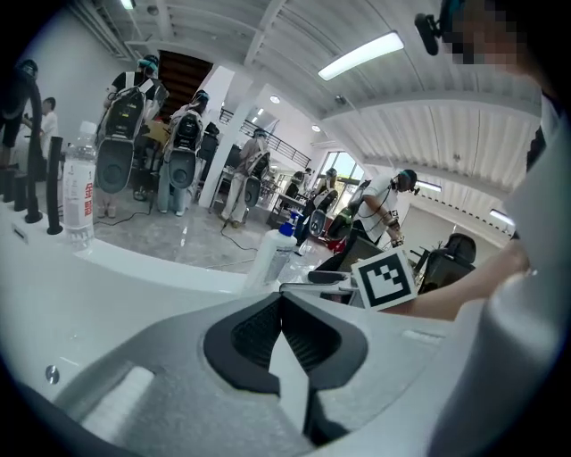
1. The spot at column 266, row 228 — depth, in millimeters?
Approx. 2755 millimeters
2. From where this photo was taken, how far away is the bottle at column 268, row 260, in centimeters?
Approx. 26.9 centimeters
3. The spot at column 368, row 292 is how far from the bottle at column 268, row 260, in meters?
Approx. 0.186 meters
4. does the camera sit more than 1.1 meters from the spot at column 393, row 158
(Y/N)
Y
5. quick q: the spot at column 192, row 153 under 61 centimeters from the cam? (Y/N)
N
